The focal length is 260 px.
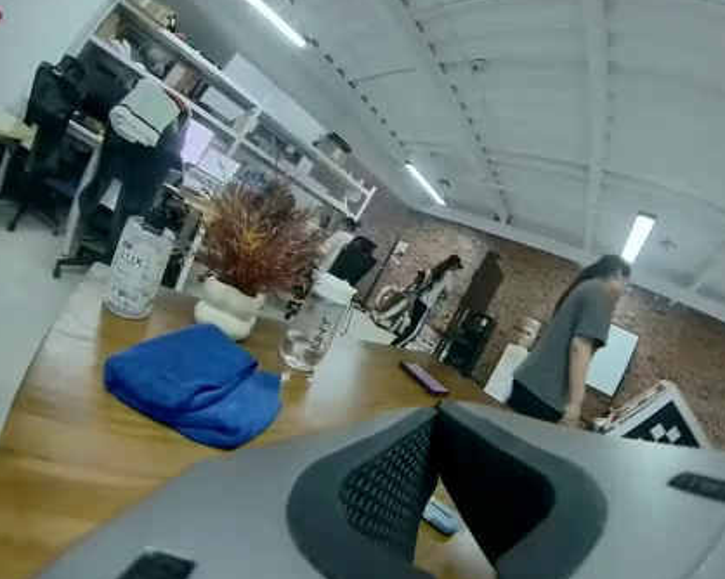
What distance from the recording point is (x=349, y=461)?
6.9cm

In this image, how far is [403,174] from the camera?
4433 millimetres

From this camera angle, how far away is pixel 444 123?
2.70 meters

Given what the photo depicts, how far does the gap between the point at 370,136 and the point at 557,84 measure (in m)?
2.92

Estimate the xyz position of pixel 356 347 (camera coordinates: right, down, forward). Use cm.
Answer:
(-1.8, 15.0, 67.9)

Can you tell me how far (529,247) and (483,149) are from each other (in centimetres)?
178.9

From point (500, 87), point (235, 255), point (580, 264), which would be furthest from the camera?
point (580, 264)

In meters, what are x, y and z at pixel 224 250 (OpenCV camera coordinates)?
(-0.194, -0.052, 0.362)

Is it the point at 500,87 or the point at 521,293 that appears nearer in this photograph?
the point at 500,87

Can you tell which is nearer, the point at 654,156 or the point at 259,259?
the point at 259,259

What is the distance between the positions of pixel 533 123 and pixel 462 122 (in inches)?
31.22

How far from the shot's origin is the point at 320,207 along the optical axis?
3.65m

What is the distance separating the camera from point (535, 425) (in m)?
0.07

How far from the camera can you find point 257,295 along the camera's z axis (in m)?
0.42

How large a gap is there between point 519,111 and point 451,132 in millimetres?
1022

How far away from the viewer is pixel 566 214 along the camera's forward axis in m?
2.83

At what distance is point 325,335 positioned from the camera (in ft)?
1.41

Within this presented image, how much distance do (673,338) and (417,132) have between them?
457.3 centimetres

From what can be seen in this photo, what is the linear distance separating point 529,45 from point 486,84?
0.61m

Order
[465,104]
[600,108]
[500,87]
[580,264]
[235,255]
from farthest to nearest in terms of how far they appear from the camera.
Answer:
[580,264], [465,104], [500,87], [600,108], [235,255]

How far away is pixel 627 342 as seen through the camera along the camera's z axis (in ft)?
7.42

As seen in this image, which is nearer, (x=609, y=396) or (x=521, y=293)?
(x=609, y=396)

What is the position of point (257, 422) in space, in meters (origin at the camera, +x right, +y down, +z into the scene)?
(-0.113, 0.136, 0.261)
